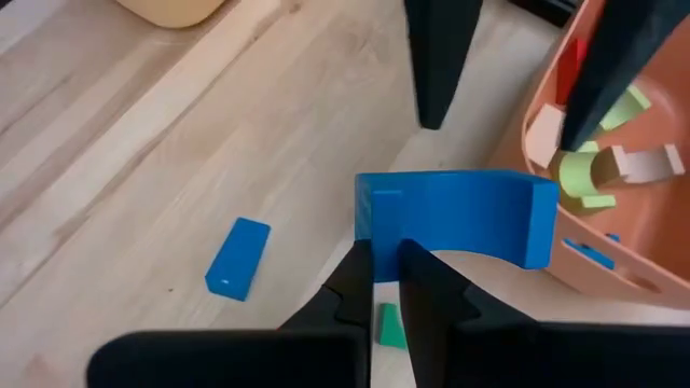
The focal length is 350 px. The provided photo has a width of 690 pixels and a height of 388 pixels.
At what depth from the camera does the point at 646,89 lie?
0.35 metres

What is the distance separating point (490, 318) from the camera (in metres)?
0.06

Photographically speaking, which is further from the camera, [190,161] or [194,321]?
[190,161]

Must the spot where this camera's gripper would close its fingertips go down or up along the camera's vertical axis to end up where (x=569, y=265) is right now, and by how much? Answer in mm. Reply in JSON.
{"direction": "down", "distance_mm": 31}

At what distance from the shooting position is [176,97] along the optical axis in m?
0.33

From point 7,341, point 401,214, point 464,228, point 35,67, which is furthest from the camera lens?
point 35,67

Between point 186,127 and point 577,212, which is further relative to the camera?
point 186,127

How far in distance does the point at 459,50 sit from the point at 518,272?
0.748ft

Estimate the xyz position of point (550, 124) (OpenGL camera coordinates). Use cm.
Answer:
(18.2, 6.4, -30.8)

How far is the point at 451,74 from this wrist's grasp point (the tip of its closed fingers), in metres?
0.08

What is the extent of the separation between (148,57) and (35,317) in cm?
25.0

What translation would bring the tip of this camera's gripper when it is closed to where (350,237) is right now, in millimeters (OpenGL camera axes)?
(-7, -18, -191)

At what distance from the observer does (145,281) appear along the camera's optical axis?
0.911 feet

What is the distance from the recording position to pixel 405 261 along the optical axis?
8.8 centimetres

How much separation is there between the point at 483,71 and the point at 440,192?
29.9 cm

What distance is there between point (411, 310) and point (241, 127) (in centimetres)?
29.0

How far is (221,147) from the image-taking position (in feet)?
1.05

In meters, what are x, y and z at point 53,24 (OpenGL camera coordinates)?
(-0.300, 0.175, -0.351)

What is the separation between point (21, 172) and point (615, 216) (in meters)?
0.53

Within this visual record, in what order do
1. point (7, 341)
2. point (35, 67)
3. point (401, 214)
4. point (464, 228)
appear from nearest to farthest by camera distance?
point (401, 214) → point (464, 228) → point (7, 341) → point (35, 67)

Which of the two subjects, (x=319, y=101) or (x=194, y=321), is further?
(x=319, y=101)

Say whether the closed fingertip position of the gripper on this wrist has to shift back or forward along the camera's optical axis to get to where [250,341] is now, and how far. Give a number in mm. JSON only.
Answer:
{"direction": "back", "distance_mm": 75}

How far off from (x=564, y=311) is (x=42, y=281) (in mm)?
427

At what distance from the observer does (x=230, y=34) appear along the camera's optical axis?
360 millimetres

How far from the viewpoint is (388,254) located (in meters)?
0.10

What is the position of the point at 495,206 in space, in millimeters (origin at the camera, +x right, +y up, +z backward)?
(51, -4, -117)

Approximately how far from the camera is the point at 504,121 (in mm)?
346
